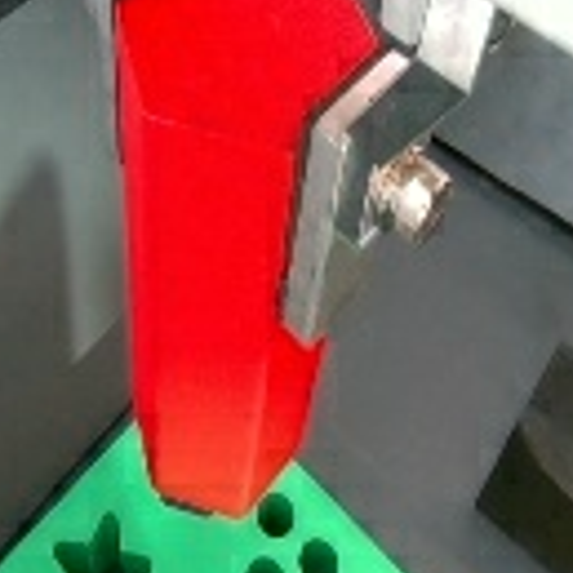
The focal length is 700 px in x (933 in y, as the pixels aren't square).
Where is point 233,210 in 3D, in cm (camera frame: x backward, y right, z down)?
(-12.2, -1.0, -1.0)

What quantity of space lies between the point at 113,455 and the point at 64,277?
0.10 metres

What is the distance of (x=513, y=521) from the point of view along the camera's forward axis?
1.513ft

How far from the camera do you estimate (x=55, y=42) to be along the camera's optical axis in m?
0.45

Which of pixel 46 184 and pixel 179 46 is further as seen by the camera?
pixel 46 184

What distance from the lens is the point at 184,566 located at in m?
0.38

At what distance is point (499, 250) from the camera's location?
604 mm

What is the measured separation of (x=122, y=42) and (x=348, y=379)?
40.6 centimetres

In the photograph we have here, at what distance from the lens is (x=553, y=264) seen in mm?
602

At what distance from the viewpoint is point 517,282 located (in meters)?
0.59

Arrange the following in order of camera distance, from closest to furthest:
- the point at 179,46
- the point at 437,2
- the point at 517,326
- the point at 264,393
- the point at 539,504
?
the point at 437,2 < the point at 179,46 < the point at 264,393 < the point at 539,504 < the point at 517,326

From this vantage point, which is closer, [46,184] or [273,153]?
[273,153]

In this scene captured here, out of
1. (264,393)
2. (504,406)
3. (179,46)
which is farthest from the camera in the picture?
(504,406)

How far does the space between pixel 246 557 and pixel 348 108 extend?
308 millimetres

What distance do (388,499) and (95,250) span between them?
0.23 m

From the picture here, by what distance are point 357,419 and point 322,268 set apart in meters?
0.40

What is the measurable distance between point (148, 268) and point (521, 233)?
0.53 m

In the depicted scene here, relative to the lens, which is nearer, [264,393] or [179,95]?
[179,95]

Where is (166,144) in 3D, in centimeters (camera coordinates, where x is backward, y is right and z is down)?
(-11.7, -2.0, -1.8)

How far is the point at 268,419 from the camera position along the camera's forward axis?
160 millimetres

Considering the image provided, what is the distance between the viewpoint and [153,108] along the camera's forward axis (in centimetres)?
11.5

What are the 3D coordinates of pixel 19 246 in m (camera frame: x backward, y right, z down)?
(-0.426, -0.169, -0.020)

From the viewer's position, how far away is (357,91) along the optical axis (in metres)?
0.11
